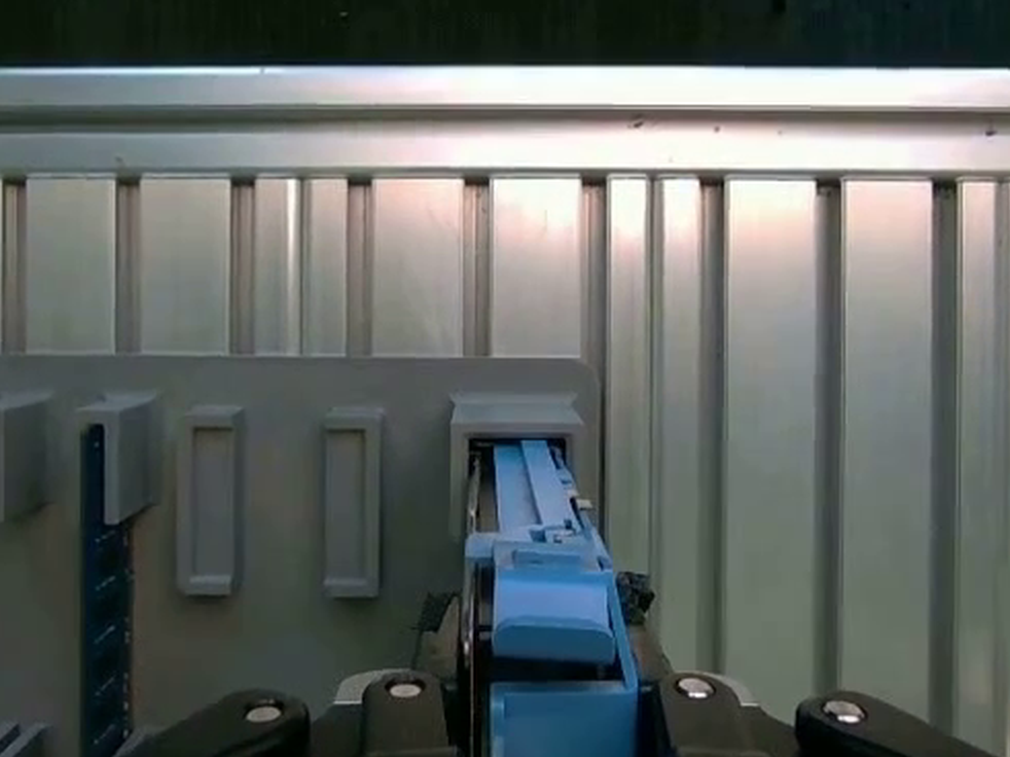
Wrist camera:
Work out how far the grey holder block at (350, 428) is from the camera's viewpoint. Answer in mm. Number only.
258
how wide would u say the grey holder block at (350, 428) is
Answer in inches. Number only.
0.7
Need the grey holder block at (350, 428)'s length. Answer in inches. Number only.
2.4
